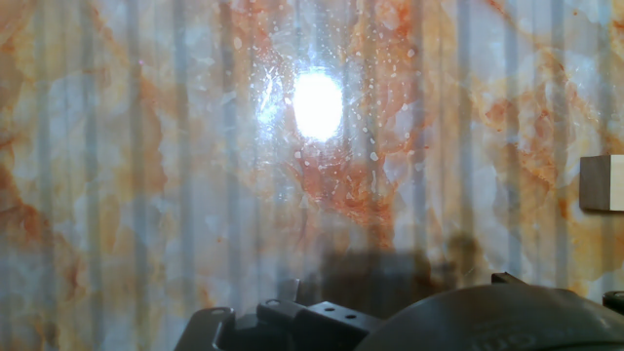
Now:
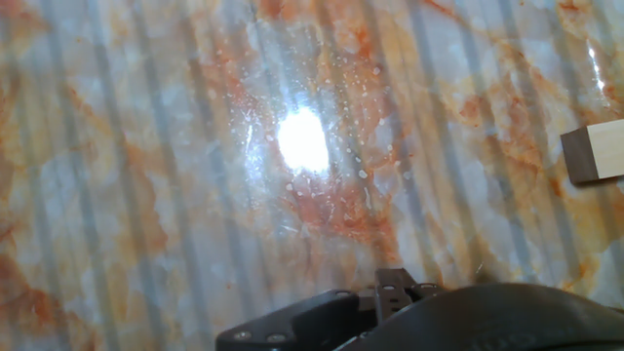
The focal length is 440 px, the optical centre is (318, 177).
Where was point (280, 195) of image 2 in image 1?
[287, 161]
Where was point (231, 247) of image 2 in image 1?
[228, 202]
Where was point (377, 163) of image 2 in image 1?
[391, 148]
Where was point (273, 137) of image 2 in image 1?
[291, 101]
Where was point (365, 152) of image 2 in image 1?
[381, 135]
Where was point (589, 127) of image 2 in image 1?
[613, 156]
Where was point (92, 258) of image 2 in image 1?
[88, 186]
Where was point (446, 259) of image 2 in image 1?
[438, 257]
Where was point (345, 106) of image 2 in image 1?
[371, 84]
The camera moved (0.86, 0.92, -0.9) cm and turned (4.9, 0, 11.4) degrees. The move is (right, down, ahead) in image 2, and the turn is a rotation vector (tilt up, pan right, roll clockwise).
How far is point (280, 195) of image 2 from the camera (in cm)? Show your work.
Same point in image 1: (287, 161)
Lens distortion: small
Corrected for the turn = (287, 161) rotated by (-4.9, 0, -11.4) degrees = (288, 205)
Shift in y = 205 - 195 = 10 px
Pixels from centre = 205 - 177 = 28 px
Depth = (focal length * move down - pixels from centre * move ahead) / shift = (440 * 0.92 - 28 * (-0.9)) / 10 = (404.8 - (-25.2)) / 10 = 430 / 10 = 43.0 cm
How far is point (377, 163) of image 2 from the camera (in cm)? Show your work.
Same point in image 1: (391, 148)
Lens distortion: small
Corrected for the turn = (391, 148) rotated by (-4.9, 0, -11.4) degrees = (387, 172)
Shift in x = 387 - 377 = 10 px
Pixels from centre = 387 - 318 = 69 px
Depth = (focal length * move right - pixels from centre * move ahead) / shift = (440 * 0.86 - 69 * (-0.9)) / 10 = (378.4 - (-62.1)) / 10 = 440.5 / 10 = 44.0 cm
